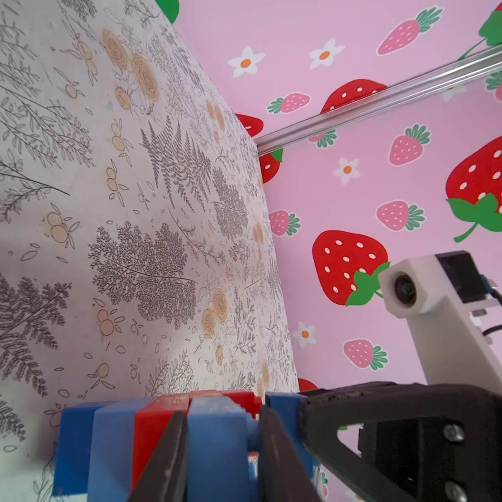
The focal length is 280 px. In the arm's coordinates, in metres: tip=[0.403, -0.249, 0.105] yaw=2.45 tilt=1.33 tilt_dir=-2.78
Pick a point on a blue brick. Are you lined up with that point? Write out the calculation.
Blue brick: pixel (108, 482)
Spot straight below the gripper: (113, 423)
Offset right in the picture ≈ 0.005 m
Offset up in the picture ≈ -0.019 m
Picture right, in the arm's axes = (cos(yaw), sin(yaw)) = (cos(2.45), sin(2.45)) = (-0.770, 0.638)
Picture up, in the arm's axes = (-sin(yaw), cos(yaw)) = (-0.638, -0.770)
Move = offset right × picture right + offset up × picture up = 0.005 × (-0.770, 0.638) + (-0.019) × (-0.638, -0.770) = (0.008, 0.018) m
Goal = tip + move = (0.403, -0.249) + (0.008, 0.018) = (0.411, -0.231) m
Distance to move = √(0.008² + 0.018²) = 0.01970 m
Lined up (within 0.02 m)? 0.01970 < 0.02, so yes
